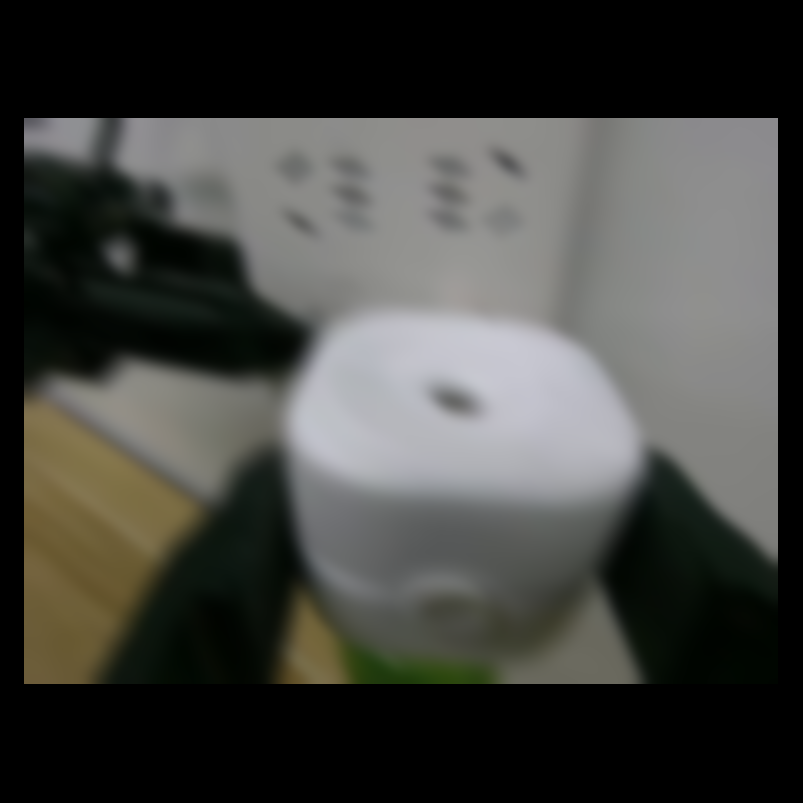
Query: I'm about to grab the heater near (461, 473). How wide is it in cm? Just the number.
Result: 5
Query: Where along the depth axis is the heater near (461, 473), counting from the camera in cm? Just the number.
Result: 6
